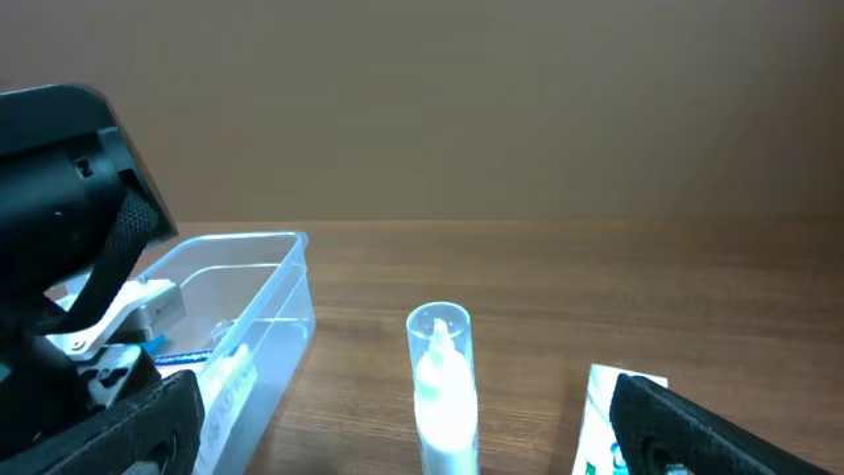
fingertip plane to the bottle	7 centimetres
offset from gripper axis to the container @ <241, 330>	left by 12 centimetres, down by 11 centimetres
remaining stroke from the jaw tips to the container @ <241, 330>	16 centimetres
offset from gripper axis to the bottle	right by 1 centimetre, then down by 8 centimetres
